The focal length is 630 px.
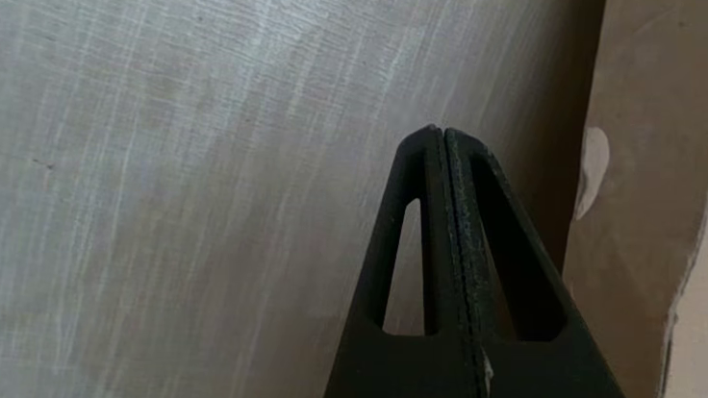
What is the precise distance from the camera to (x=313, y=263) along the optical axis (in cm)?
19.4

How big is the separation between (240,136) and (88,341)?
7.1 centimetres

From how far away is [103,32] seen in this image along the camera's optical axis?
5.84 inches

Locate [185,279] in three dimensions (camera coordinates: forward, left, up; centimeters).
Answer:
(18.1, 4.7, -2.3)

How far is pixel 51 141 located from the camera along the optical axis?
15.4 centimetres

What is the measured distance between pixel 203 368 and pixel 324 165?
7.2 cm

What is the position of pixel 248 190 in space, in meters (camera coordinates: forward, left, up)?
(0.178, 0.029, 0.002)

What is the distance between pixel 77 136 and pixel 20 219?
2.5 centimetres

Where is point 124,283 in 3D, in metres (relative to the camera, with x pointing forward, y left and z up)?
(0.175, 0.062, -0.023)

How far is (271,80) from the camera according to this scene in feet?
0.549

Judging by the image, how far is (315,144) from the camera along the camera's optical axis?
17.9 centimetres

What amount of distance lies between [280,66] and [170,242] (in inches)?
2.24

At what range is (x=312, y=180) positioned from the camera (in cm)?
18.3

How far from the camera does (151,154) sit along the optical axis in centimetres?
16.4

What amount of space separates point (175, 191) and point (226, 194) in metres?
0.014

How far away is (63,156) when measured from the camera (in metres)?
0.156

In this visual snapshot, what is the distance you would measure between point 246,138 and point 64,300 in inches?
2.52

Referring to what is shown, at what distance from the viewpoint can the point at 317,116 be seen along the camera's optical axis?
176mm
